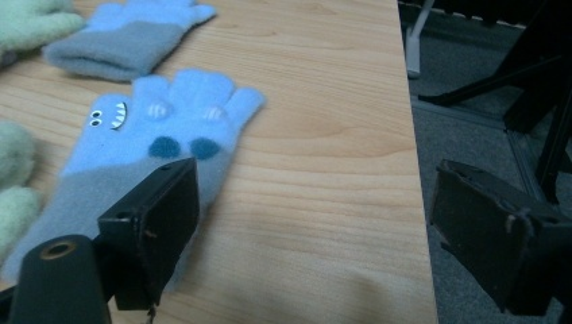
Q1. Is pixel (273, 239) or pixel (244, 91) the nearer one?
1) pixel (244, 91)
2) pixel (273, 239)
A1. 2) pixel (273, 239)

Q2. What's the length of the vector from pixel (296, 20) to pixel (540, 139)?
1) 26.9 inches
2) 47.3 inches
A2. 2) 47.3 inches

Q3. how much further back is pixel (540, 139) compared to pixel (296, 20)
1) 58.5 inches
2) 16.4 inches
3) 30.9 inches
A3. 3) 30.9 inches

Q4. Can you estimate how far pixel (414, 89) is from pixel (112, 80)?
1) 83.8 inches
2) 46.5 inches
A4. 2) 46.5 inches

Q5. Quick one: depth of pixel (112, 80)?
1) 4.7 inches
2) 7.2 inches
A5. 2) 7.2 inches

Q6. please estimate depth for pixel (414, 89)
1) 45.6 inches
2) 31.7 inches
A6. 1) 45.6 inches

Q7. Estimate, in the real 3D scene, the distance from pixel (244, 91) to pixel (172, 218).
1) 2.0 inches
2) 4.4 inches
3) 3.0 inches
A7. 2) 4.4 inches

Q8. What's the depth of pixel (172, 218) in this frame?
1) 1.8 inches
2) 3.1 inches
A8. 2) 3.1 inches

